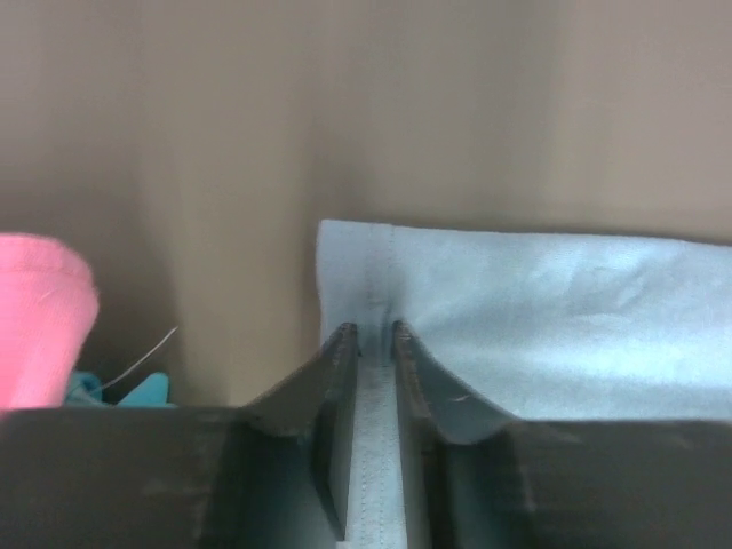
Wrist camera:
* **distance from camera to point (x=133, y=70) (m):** 0.154
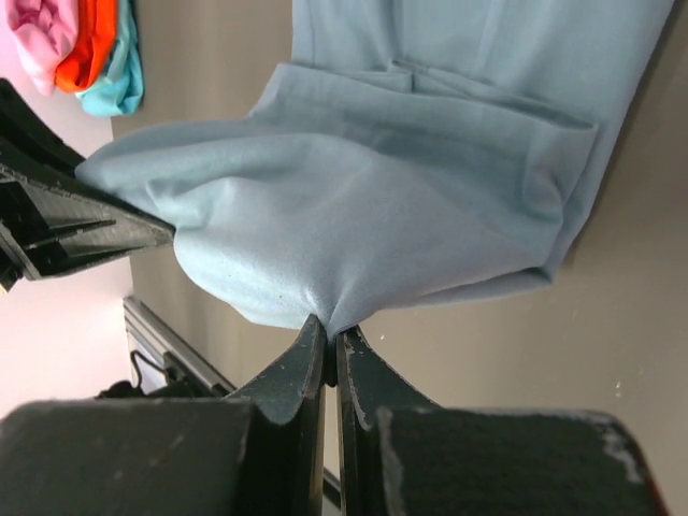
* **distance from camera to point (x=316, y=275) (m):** 0.146
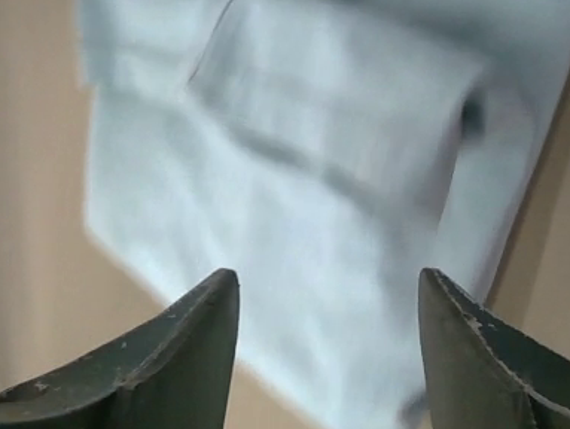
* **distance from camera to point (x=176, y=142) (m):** 0.304
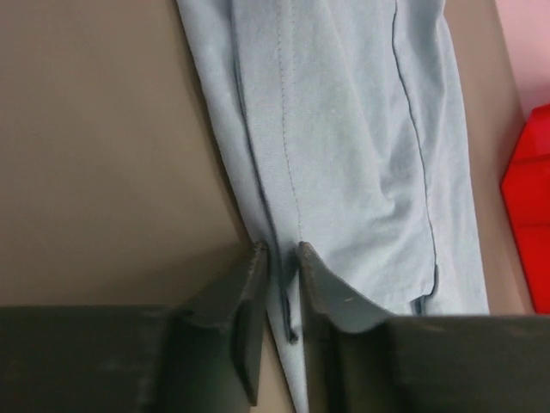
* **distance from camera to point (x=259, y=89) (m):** 0.137
